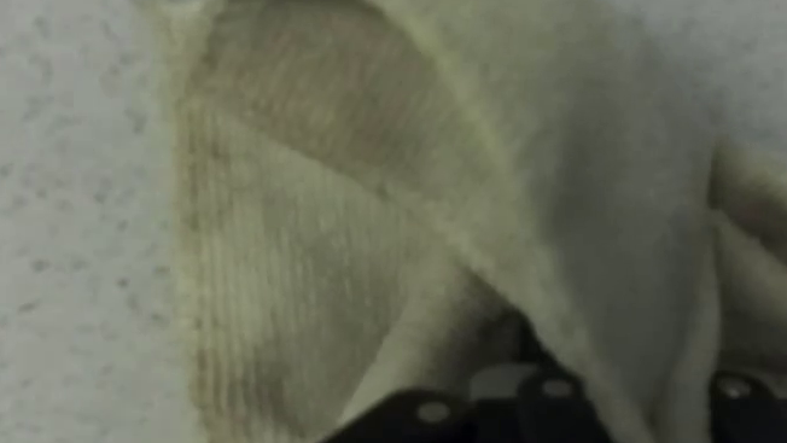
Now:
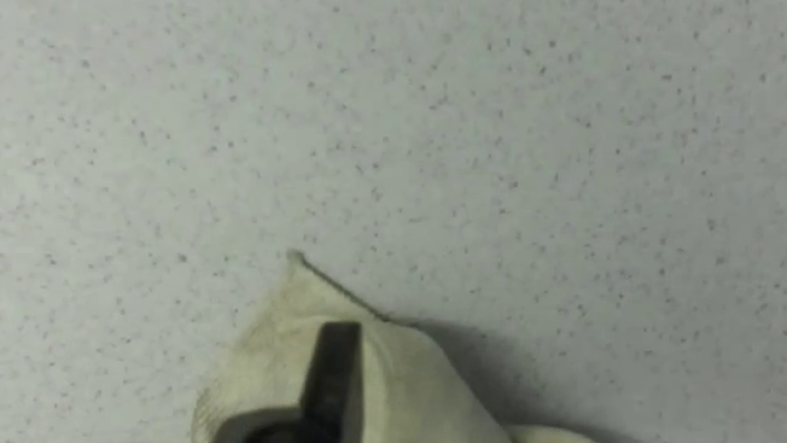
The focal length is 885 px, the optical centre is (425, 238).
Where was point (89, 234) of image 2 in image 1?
out of view
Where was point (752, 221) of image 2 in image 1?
out of view
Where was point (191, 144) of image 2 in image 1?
out of view
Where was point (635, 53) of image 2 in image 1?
out of view
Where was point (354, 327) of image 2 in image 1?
on the gripper
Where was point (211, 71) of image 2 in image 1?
out of view
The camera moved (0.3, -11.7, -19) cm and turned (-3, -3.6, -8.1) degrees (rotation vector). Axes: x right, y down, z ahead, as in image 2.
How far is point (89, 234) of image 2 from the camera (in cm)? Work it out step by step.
Match in image 1: out of view, so can't triangulate
Estimated depth ≈ 32.8 cm
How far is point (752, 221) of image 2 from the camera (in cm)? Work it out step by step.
Match in image 1: out of view, so can't triangulate
Estimated depth ≈ 32.2 cm
